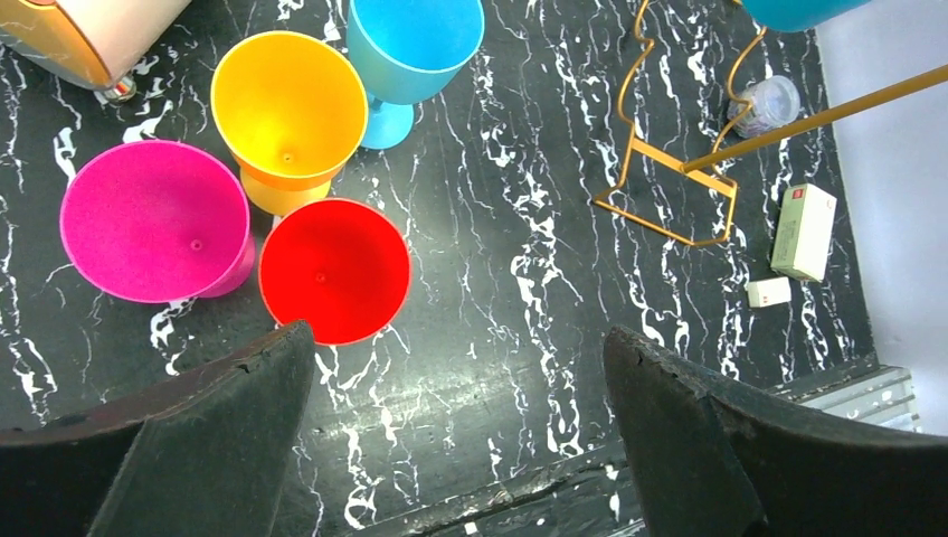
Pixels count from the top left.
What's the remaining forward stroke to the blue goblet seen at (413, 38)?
The blue goblet seen at (413, 38) is 0.280 m ahead.
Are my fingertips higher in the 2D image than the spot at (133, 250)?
No.
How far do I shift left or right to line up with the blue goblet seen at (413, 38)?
0.037 m to the left.
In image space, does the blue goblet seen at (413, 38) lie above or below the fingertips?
The blue goblet seen at (413, 38) appears above the fingertips in the frame.
